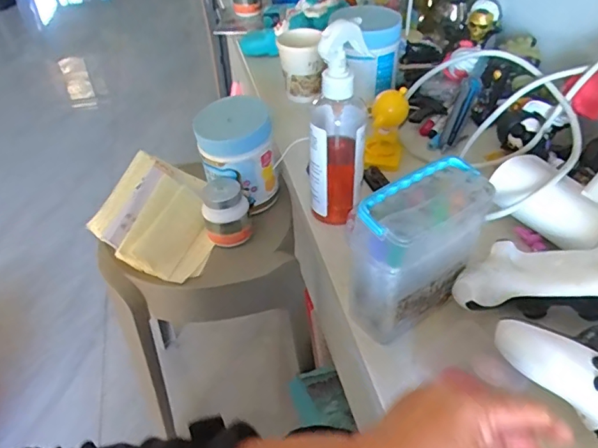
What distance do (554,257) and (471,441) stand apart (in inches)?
9.48

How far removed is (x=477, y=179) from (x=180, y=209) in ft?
1.26

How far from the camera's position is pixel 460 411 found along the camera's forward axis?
263mm

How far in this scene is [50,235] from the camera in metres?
1.26

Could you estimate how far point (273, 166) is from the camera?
0.64 m

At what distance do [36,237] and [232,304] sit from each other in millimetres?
878

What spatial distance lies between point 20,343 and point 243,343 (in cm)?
47.5

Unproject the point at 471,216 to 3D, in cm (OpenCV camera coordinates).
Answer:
(13.4, -0.6, 38.1)

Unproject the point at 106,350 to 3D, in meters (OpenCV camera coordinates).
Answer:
(-0.421, 0.276, 1.071)

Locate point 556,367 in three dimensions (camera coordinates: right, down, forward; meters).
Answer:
(0.181, 0.101, 0.345)

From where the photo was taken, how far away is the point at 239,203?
23.30 inches

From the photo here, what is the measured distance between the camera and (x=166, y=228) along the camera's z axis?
2.013ft

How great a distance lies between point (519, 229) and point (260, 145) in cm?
30.7

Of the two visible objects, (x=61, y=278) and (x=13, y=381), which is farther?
(x=61, y=278)

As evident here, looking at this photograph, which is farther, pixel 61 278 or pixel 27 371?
pixel 61 278

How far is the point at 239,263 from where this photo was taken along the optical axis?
23.79 inches

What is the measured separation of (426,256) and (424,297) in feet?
0.17

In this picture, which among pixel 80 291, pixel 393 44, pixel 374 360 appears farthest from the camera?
pixel 80 291

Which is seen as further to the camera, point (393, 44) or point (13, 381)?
point (13, 381)

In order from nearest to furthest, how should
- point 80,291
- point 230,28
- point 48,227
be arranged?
point 230,28 → point 80,291 → point 48,227

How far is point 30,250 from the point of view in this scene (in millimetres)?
1225

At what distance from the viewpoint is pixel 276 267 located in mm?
594

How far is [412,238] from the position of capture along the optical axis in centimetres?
36.2
